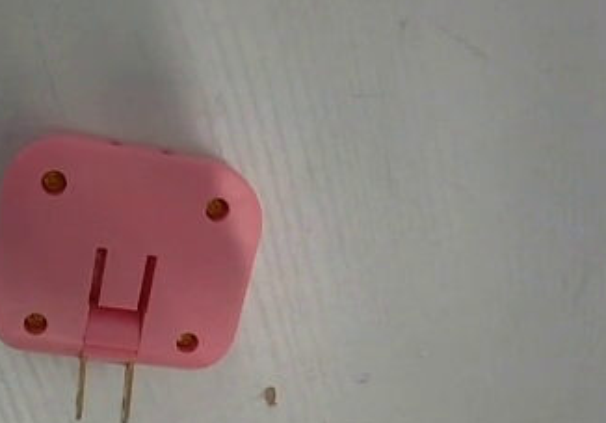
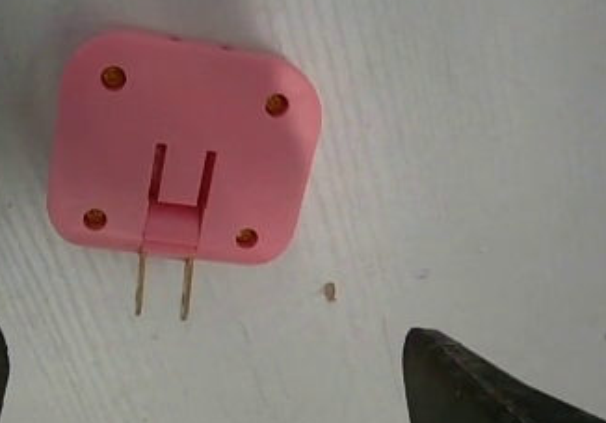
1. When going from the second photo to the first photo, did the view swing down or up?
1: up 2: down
1
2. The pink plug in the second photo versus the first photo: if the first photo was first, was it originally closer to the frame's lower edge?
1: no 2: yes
2
